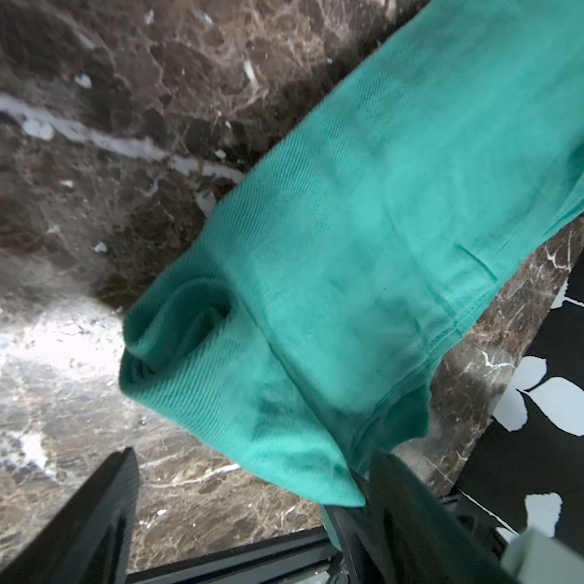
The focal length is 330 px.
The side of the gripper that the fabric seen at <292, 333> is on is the right.
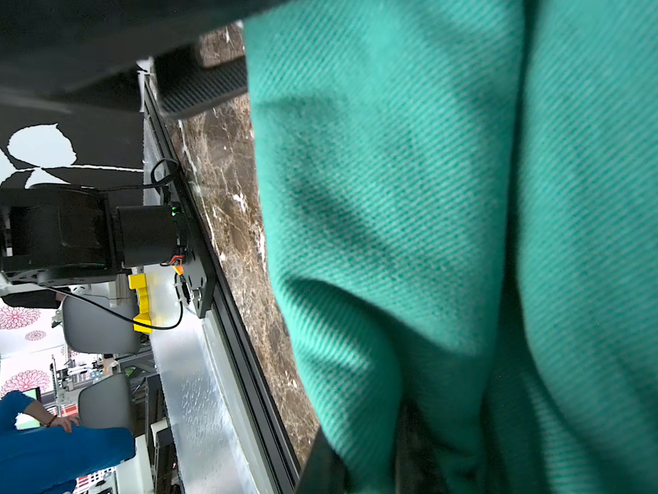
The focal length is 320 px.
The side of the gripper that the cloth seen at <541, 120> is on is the right.
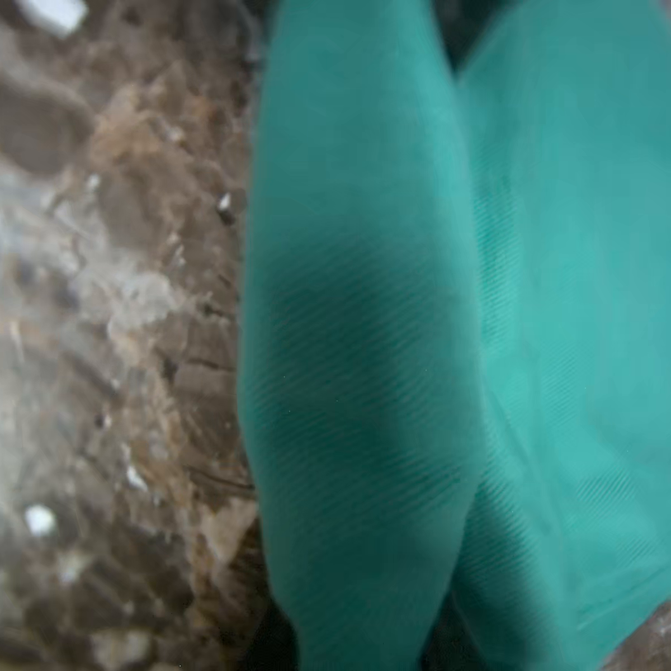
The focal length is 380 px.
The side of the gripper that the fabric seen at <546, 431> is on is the right.
